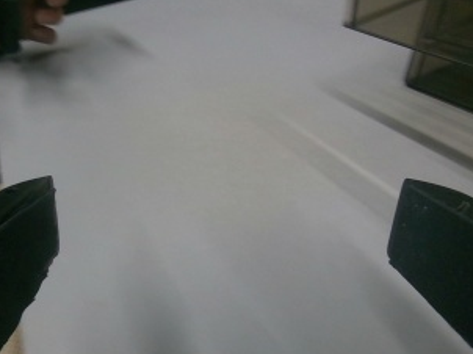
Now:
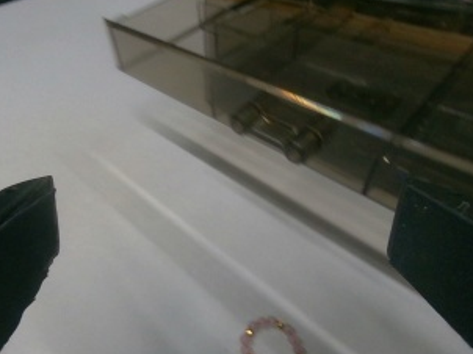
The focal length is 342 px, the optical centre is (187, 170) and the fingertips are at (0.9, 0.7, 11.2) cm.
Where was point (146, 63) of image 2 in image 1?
[386, 17]
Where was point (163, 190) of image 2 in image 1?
[365, 158]
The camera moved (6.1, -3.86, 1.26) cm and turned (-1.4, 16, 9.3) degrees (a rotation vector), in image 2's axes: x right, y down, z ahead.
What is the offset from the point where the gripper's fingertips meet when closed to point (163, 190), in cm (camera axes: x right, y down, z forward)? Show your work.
Match in image 1: (365, 158)
Lens distortion: small
Corrected for the turn = (365, 158) rotated by (1.4, -16, -9.3) degrees = (253, 132)
Shift in x = 253 - 163 = 90 px
Pixels from centre = 253 - 187 = 66 px
Depth = (focal length * move right - pixels from centre * move ahead) / shift = (342 * 6.1 - 66 * 1.26) / 90 = (2086.2 - 83.16) / 90 = 2003.04 / 90 = 22.3 cm
Right of the camera = (x - centre x) * depth / focal length = (163 - 187) * 22.3 / 342 = -1.6 cm
Down from the camera = (y - centre y) * depth / focal length = (190 - 170) * 22.3 / 342 = 1.3 cm
Offset = (right, down, depth) - fingertips = (-1.6, 1.3, 22.3) - (0.9, 0.7, 11.2) = (-2.5, 0.6, 11.1) cm
Would closing now pinch that exact spot? no
